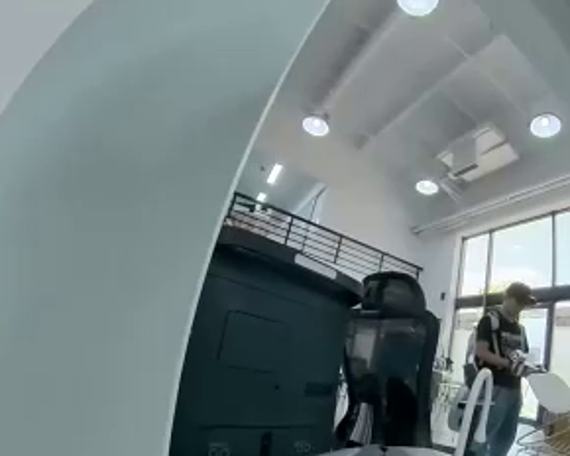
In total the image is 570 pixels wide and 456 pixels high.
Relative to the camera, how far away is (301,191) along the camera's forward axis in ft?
22.682

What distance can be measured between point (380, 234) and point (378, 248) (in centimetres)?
34.6

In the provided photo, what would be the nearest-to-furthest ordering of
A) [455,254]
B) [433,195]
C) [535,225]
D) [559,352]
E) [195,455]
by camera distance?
[195,455]
[559,352]
[535,225]
[455,254]
[433,195]

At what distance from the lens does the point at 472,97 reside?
462.0cm

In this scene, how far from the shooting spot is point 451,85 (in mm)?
4664

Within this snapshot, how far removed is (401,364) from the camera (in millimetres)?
887

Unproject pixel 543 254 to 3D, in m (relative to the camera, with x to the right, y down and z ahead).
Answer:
(4.749, 0.262, 4.171)

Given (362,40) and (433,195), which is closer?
(362,40)

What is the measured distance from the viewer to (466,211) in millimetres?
5839

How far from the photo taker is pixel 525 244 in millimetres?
4643

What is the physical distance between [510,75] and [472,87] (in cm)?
68.9

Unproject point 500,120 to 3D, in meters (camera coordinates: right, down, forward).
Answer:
(3.835, -2.282, 4.664)

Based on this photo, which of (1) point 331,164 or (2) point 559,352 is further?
(1) point 331,164

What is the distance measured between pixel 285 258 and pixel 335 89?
5.767 metres

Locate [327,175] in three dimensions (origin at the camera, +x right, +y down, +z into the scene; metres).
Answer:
(0.910, -1.183, 6.792)

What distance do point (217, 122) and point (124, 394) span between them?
0.689 feet

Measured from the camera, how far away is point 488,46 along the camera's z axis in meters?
3.729

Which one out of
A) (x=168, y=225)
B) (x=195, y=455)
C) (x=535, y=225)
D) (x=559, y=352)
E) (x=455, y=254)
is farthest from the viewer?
(x=455, y=254)

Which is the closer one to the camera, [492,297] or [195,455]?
[195,455]

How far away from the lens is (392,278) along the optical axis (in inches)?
41.06

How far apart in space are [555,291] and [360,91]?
529.6 centimetres

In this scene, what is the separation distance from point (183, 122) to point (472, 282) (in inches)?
270.00

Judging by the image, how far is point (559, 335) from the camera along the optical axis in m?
3.288
